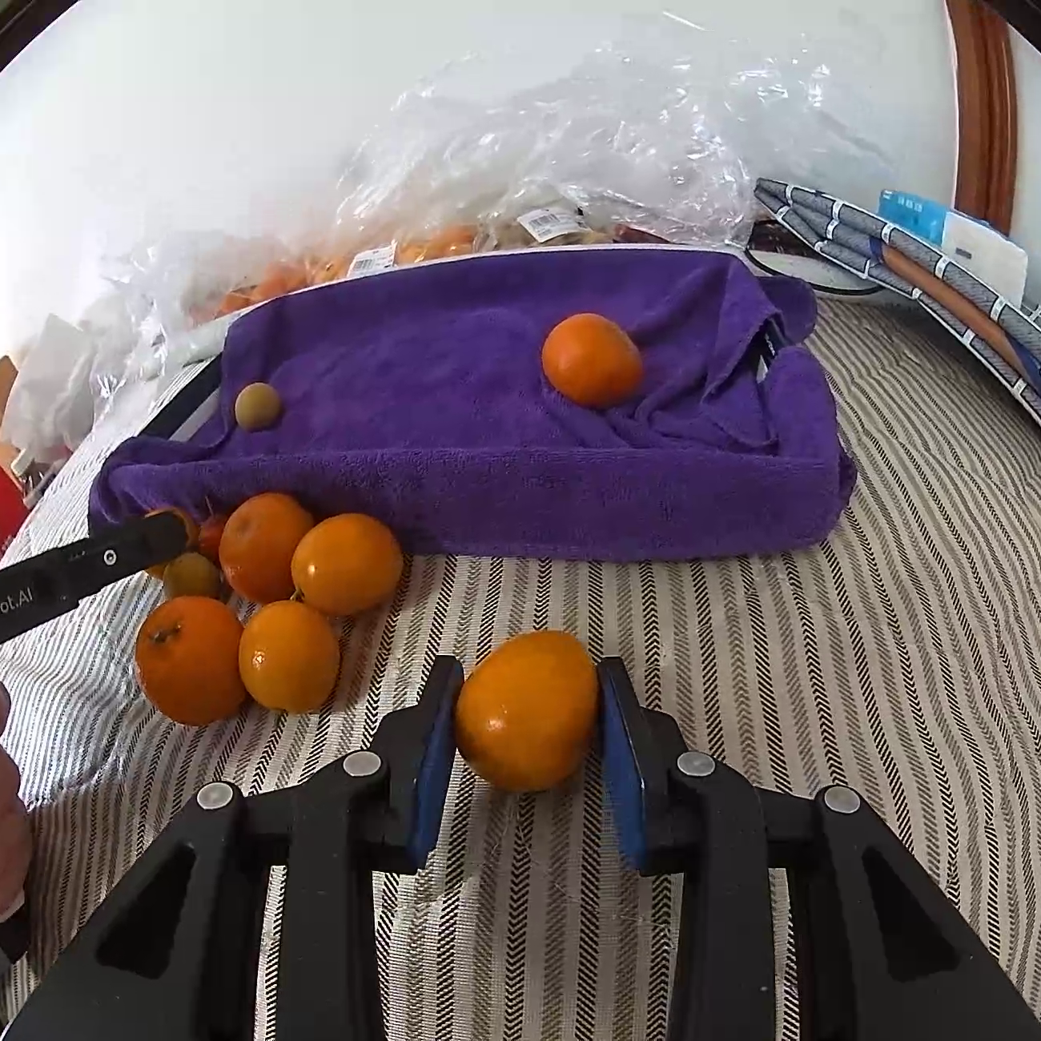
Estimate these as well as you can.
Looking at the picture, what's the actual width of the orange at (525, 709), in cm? Approx. 3.0 centimeters.
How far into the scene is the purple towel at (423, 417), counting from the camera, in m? Approx. 0.216 meters.
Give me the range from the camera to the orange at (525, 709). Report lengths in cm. Approx. 9.7 centimeters.
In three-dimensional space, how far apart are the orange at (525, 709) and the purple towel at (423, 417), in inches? Approx. 6.2 inches.
